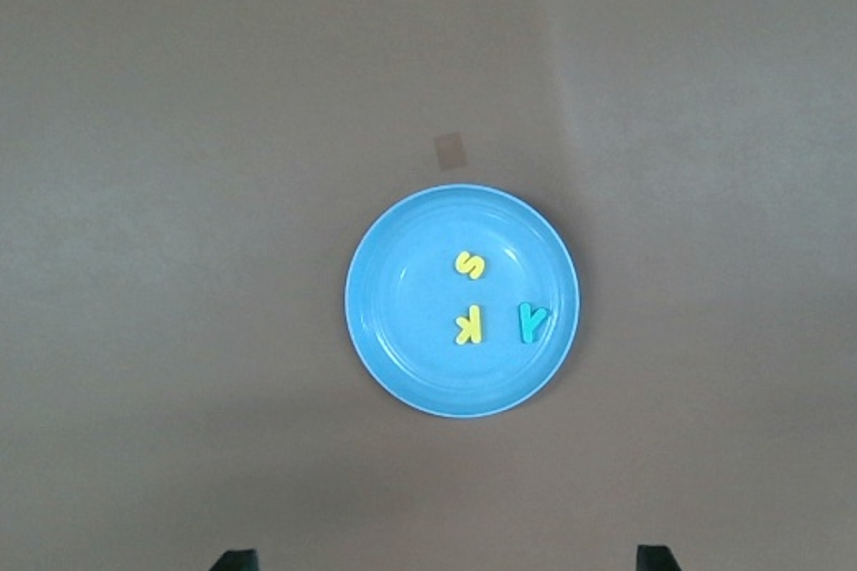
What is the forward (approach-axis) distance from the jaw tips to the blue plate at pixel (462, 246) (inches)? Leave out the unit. 15.6
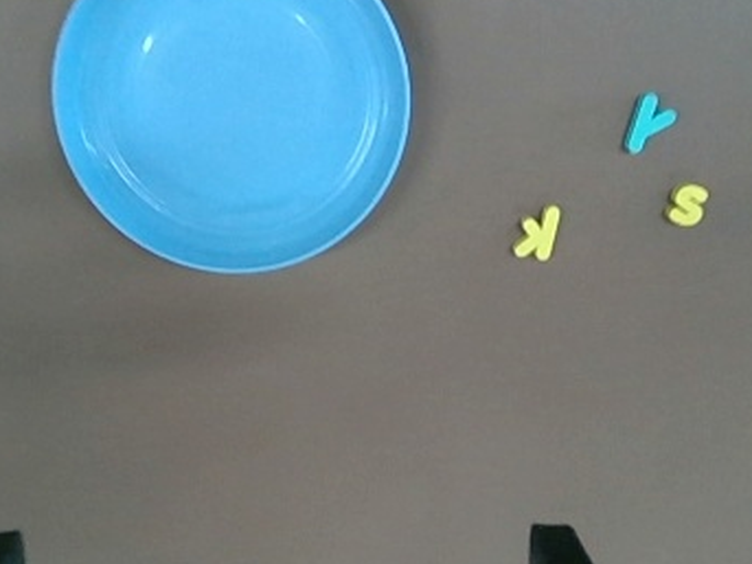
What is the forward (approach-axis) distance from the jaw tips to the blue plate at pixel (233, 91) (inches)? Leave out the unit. 13.1
